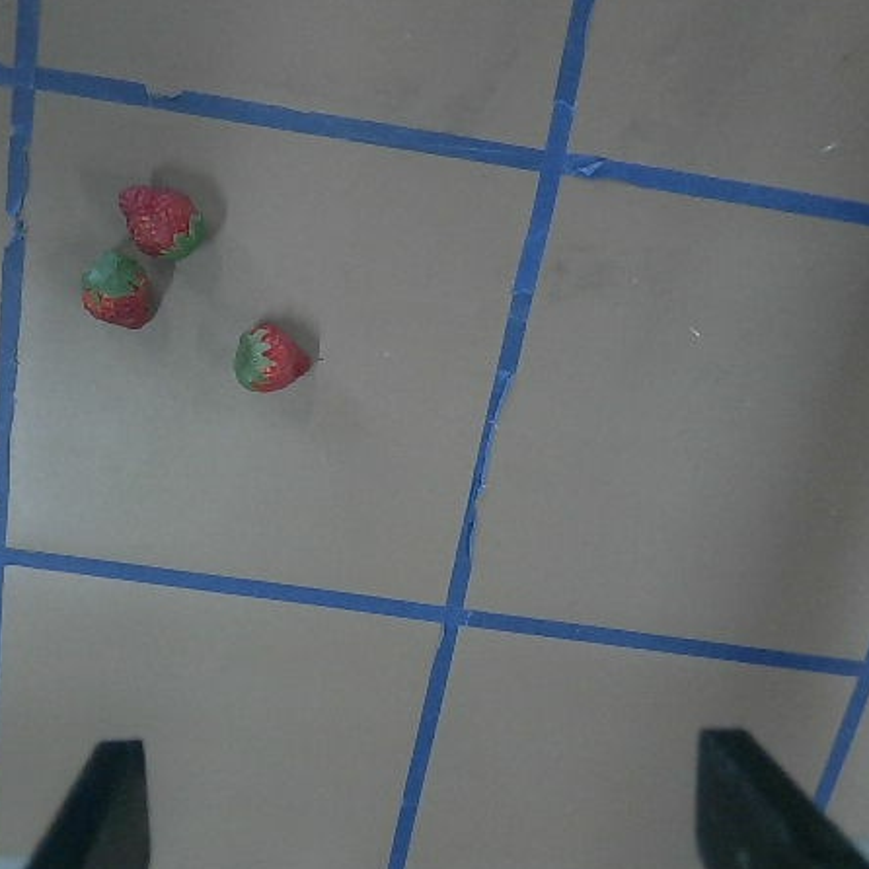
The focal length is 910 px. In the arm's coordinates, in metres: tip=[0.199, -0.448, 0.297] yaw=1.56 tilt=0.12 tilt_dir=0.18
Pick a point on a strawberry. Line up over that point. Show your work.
Strawberry: at (164, 221)
Going straight down, the gripper lands at: (362, 411)
Offset right in the picture ≈ -0.085 m
Offset up in the picture ≈ 0.095 m
Picture right, in the arm's axes = (cos(yaw), sin(yaw)) = (cos(1.56), sin(1.56)) = (0.011, 1.000)
Picture up, in the arm's axes = (-sin(yaw), cos(yaw)) = (-1.000, 0.011)
Move = offset right × picture right + offset up × picture up = -0.085 × (0.011, 1.000) + 0.095 × (-1.000, 0.011) = (-0.096, -0.084) m
New position = tip + move = (0.199, -0.448) + (-0.096, -0.084) = (0.103, -0.532) m
Distance to move = √((-0.096)² + (-0.084)²) = 0.128 m
Lined up to begin with (within 0.02 m)? 0.128 ≥ 0.02, so no
